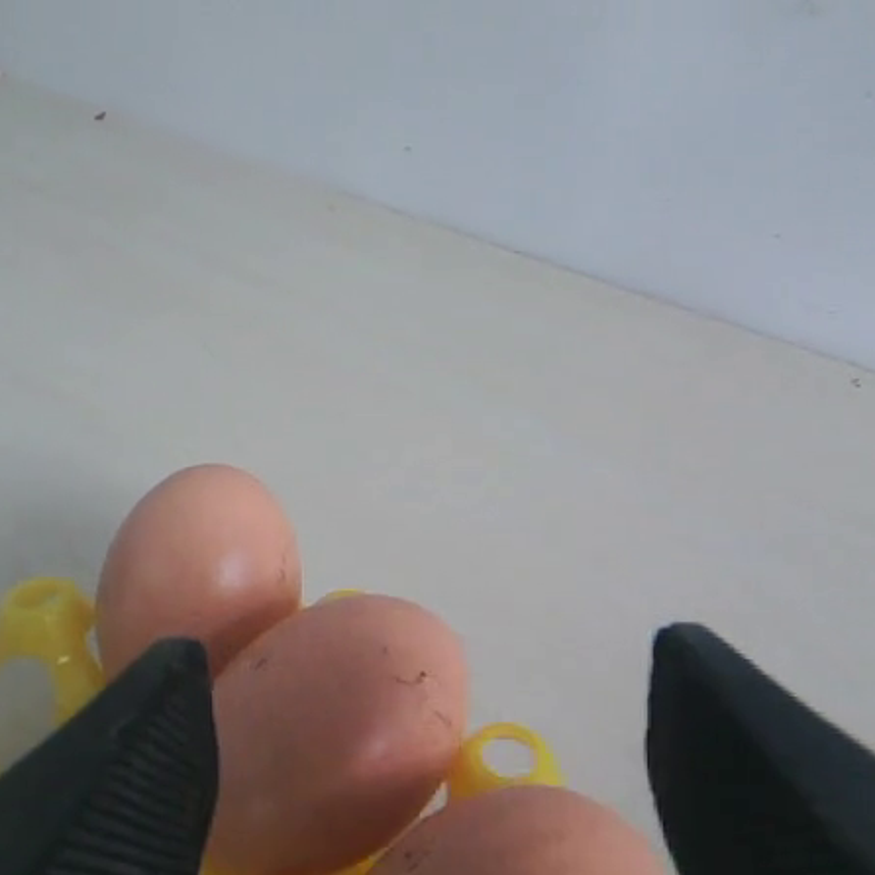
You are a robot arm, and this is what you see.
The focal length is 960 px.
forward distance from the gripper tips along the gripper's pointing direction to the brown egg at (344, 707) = 1.4 inches
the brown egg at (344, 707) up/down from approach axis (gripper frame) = 1.0 inches down
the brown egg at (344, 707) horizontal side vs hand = left
